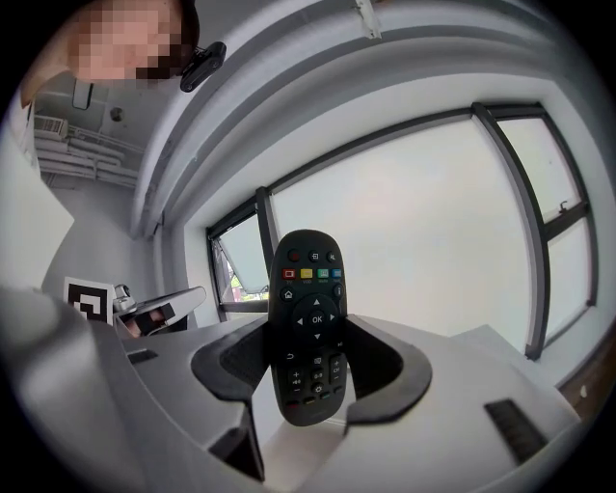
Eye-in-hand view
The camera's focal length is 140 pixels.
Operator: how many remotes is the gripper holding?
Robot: just one
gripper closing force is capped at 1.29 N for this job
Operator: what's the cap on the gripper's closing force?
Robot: 1.29 N
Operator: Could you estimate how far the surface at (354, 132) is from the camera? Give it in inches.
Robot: 27.0 in
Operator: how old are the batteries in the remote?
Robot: can't tell from the photo
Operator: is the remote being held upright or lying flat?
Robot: it's held upright
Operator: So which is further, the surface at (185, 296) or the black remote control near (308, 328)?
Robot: the surface at (185, 296)
